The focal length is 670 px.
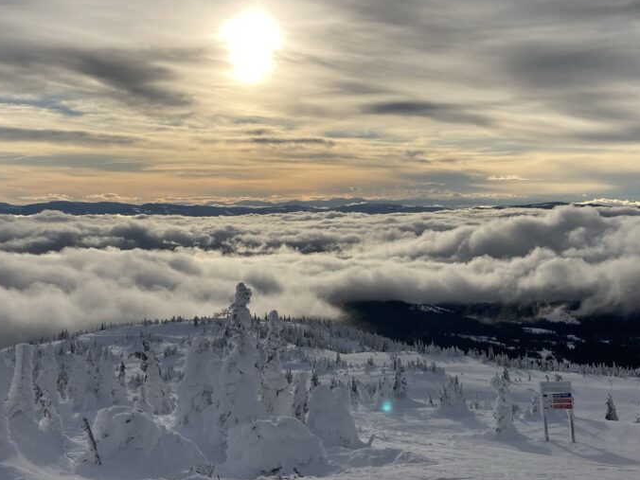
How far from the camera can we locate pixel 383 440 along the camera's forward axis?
162ft

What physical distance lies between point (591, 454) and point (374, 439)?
15854mm

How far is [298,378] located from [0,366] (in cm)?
2479

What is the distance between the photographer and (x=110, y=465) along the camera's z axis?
2807 cm

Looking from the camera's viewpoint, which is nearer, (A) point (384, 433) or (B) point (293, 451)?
(B) point (293, 451)

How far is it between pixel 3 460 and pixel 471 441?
4098 centimetres

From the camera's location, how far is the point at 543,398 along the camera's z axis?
49611 millimetres

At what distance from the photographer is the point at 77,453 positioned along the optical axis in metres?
38.1

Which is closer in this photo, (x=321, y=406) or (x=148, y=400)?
(x=321, y=406)

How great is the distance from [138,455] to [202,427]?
19.4m

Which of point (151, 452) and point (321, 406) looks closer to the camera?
point (151, 452)

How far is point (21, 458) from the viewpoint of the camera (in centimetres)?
2466

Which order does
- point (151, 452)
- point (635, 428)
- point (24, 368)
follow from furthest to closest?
1. point (635, 428)
2. point (24, 368)
3. point (151, 452)

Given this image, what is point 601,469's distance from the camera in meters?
28.4

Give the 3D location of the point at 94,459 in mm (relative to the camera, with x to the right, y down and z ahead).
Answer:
(-9416, 9224, 28109)

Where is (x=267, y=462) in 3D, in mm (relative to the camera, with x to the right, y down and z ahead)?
(-2349, 10062, 30124)

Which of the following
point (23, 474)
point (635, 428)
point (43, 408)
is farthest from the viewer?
point (635, 428)

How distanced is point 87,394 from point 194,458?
175ft

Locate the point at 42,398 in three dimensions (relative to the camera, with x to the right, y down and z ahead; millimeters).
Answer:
(-21762, 12494, 52813)

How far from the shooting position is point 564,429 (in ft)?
226

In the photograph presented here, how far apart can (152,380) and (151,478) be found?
5272cm

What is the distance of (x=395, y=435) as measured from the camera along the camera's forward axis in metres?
58.9

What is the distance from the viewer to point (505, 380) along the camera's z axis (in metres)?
64.5
